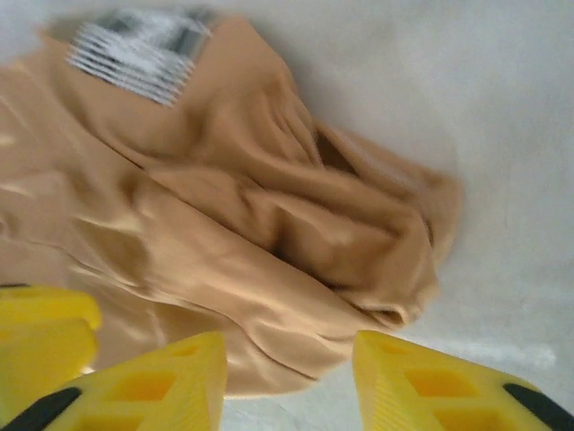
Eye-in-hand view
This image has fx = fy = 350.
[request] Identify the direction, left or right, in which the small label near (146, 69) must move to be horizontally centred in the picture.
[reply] Right
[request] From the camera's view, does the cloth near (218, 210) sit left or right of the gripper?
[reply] Left
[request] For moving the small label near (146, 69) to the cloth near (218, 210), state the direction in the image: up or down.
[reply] Down
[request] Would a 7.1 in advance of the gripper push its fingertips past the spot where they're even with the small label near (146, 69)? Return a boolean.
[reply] True
